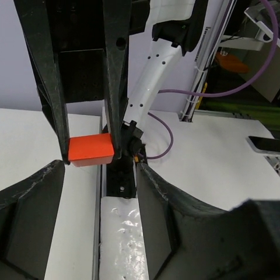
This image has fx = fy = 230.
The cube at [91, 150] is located 0.5in from the end effector's fingertips.
